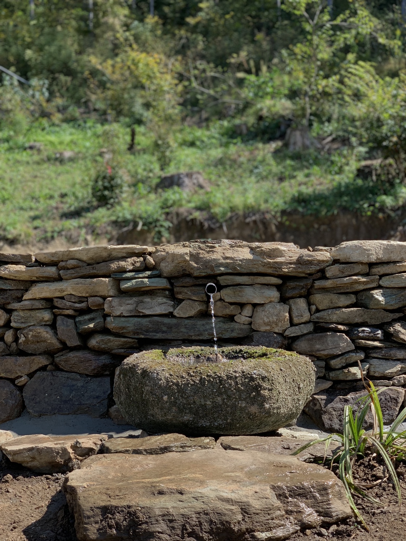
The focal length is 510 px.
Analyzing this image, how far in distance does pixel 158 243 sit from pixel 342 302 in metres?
5.35

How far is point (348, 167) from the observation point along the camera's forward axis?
10141 millimetres

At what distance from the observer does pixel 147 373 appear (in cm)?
311

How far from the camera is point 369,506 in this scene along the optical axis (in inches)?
104

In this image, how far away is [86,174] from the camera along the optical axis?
35.3 feet

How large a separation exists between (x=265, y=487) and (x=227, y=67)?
1556cm

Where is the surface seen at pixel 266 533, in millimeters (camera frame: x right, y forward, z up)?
(296, 2385, -1233)

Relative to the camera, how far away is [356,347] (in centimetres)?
409

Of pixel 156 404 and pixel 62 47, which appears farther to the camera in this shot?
pixel 62 47

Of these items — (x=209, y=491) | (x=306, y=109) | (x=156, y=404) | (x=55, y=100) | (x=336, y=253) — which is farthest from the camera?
(x=55, y=100)

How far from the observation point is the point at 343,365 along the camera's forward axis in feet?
13.3

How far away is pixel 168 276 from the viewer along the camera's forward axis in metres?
4.19

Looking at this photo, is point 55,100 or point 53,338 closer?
point 53,338

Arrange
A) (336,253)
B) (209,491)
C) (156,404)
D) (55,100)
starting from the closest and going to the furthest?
(209,491), (156,404), (336,253), (55,100)

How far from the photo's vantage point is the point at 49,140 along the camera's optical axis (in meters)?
13.1

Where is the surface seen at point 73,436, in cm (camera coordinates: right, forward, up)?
(-93, 366, -119)

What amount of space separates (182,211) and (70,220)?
6.89 ft

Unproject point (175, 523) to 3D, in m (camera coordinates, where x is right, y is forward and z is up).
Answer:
(-0.13, 2.31, -1.14)

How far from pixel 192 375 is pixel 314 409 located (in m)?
1.40

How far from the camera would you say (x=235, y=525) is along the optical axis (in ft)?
7.65

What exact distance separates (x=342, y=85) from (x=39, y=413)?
1043 centimetres

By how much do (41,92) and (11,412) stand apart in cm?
1355

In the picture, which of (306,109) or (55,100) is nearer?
(306,109)
